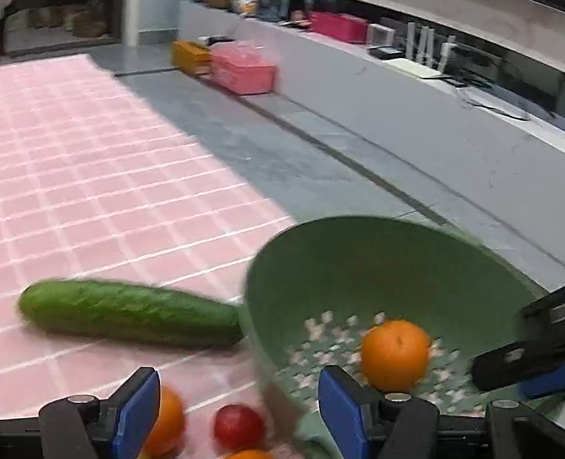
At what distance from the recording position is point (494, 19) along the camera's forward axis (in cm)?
153.2

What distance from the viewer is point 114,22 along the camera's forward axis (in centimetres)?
290.5

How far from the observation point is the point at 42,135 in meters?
0.588

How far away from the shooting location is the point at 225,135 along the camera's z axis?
1.745 m

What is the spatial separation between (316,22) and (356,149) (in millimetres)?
740

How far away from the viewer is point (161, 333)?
1.005 feet

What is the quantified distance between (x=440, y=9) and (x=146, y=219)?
1.682 meters

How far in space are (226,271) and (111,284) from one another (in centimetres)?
11.3

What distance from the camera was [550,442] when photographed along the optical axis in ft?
0.258

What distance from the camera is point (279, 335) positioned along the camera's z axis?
0.324 m

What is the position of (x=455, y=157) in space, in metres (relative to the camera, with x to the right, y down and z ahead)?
(0.580, -0.244, 1.570)

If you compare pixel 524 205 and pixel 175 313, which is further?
pixel 524 205

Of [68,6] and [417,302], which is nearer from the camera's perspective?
[417,302]

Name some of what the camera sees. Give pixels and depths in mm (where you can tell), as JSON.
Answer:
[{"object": "green colander", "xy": [342, 261], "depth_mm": 352}, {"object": "orange", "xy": [395, 354]}, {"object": "cucumber", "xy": [131, 312], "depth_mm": 301}, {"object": "small red fruit", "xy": [238, 426], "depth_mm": 251}]

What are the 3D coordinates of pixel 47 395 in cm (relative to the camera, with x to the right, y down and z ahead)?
(-14.4, 10.2, 26.6)

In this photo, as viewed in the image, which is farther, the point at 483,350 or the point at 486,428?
the point at 483,350

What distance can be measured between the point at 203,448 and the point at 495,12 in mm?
1749

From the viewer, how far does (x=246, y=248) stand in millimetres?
432
